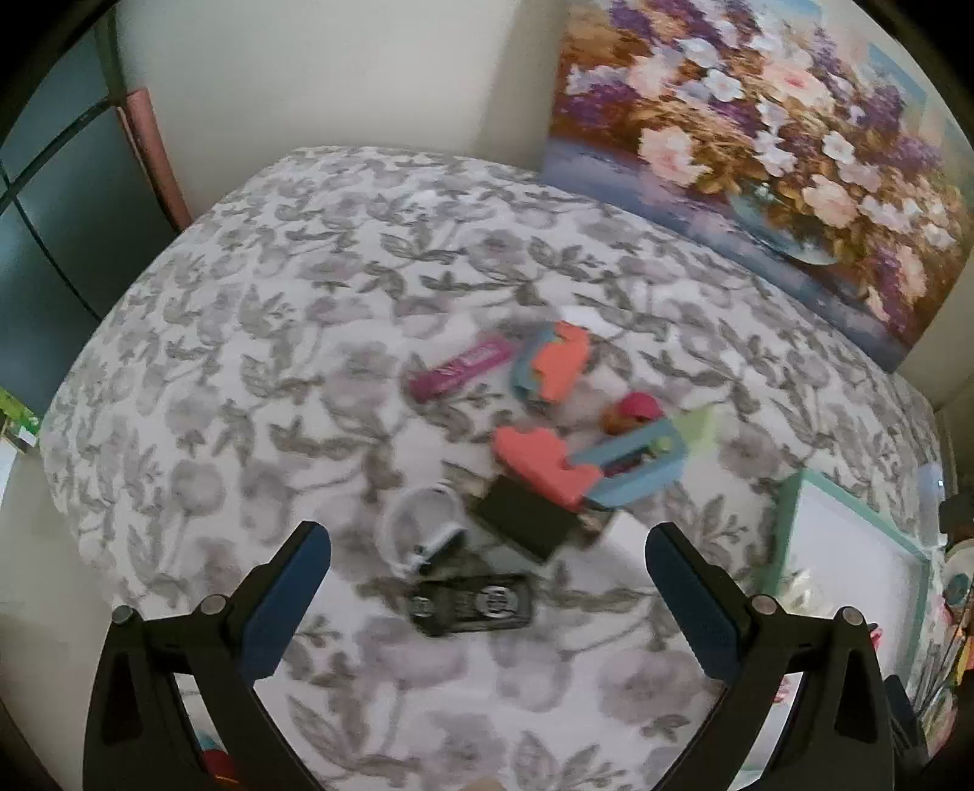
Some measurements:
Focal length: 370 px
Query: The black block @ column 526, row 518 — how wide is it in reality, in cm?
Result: That'd be about 3 cm.
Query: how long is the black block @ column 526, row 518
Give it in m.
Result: Around 0.05 m, longest side.
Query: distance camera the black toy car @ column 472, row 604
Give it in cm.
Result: The black toy car @ column 472, row 604 sits about 18 cm away.
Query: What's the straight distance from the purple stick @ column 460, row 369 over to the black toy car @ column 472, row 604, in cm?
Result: 16 cm
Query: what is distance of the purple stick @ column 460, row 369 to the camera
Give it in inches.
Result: 11 in or so.
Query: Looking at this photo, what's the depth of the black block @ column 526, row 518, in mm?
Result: The depth is 192 mm.
